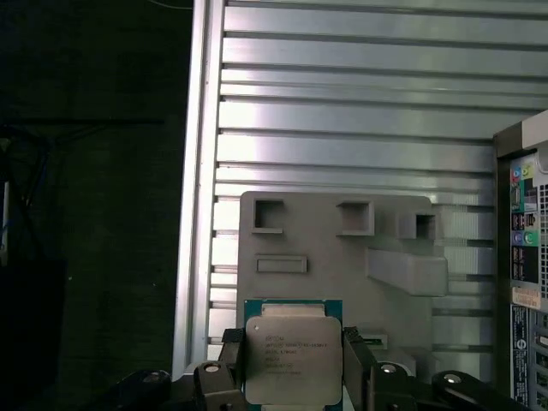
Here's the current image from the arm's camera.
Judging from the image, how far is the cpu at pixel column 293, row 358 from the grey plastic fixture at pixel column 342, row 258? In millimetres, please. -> About 244 mm.
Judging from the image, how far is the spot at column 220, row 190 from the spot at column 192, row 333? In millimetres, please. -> About 166 mm.
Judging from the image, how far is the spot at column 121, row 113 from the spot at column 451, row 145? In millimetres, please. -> About 1198 mm.
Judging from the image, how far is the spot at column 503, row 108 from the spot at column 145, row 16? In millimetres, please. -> About 1327 mm.
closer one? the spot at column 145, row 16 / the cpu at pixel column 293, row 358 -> That's the cpu at pixel column 293, row 358.
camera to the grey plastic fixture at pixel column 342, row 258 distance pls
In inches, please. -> It's 15.0 in away.
